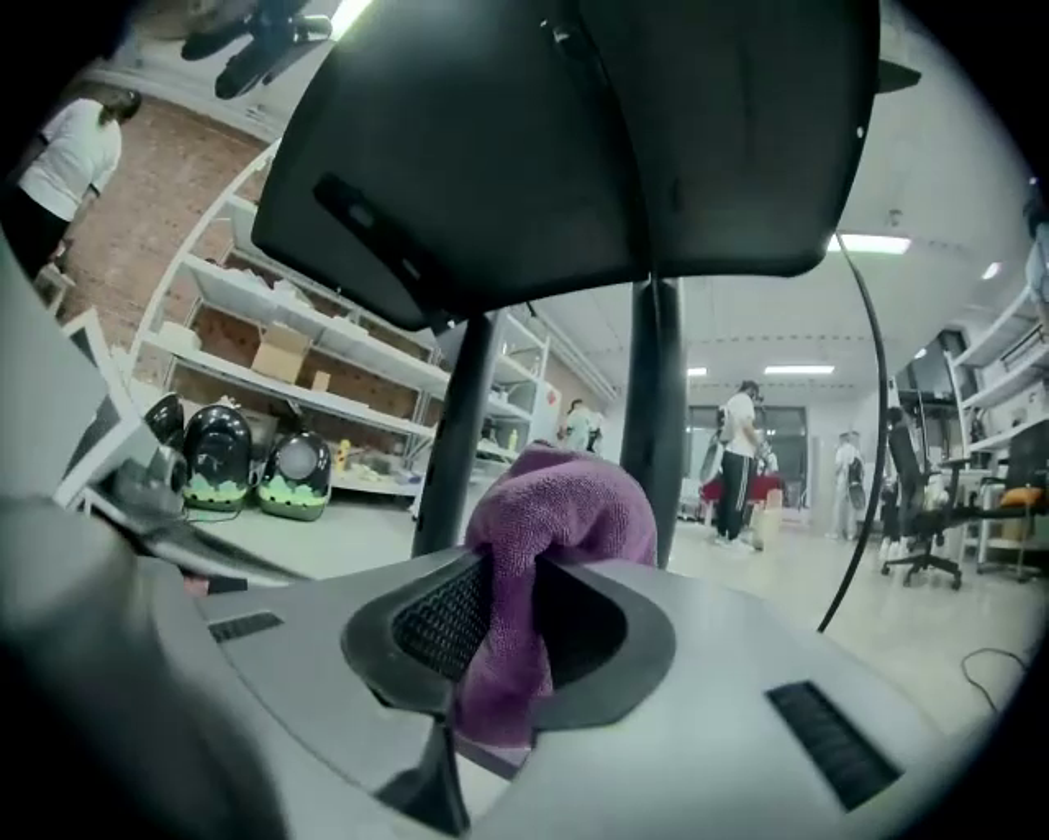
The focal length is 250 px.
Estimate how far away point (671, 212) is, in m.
0.124
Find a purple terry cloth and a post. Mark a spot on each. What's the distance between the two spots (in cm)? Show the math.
Purple terry cloth: pixel (563, 506), depth ≈ 9.7 cm
Post: pixel (456, 438), depth ≈ 25.7 cm
Gap in the image plane ≈ 8.6 cm
Depth gap = 25.7 − 9.7 = 16.0 cm
Total distance = √(gap in the image plane² + depth gap²) = √(8.6² + 16.0²) = 18.2 cm
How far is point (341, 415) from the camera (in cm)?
174.9
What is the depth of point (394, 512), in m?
1.522
